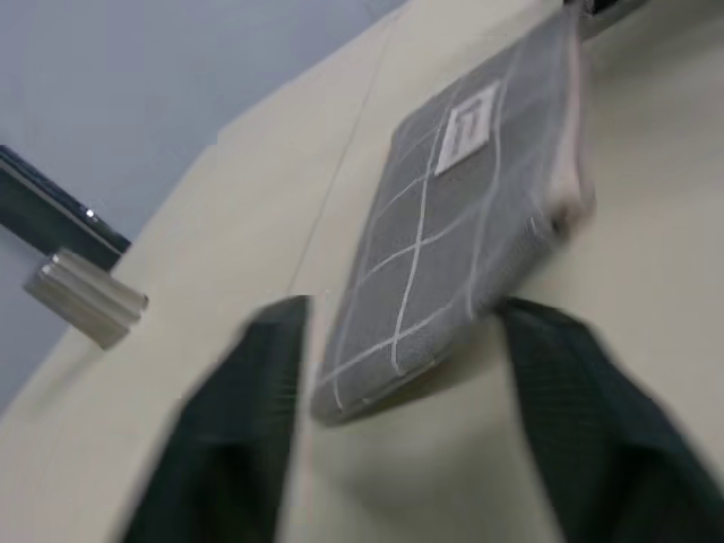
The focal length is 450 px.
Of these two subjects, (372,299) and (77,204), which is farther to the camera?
(77,204)

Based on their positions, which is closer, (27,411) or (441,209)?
(441,209)

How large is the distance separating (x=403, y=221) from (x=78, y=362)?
16.52 inches

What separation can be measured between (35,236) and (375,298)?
2.796 ft

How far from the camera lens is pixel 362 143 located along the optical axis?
1.209 ft

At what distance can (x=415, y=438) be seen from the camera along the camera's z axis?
0.452 ft

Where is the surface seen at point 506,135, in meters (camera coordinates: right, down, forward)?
(0.048, -0.047, 0.150)

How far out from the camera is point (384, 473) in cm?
13.5

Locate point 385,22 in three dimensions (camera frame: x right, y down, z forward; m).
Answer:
(0.033, -0.365, 0.641)

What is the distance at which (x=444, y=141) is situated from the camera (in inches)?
7.60

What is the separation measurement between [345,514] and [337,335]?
6.2cm

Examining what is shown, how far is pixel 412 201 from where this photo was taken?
0.192m

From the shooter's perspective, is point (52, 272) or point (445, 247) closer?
point (445, 247)

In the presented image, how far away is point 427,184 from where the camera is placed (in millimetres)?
189

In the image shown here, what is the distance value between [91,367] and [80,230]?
0.465 meters

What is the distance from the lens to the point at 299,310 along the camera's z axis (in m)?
0.097

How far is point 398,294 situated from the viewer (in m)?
0.153
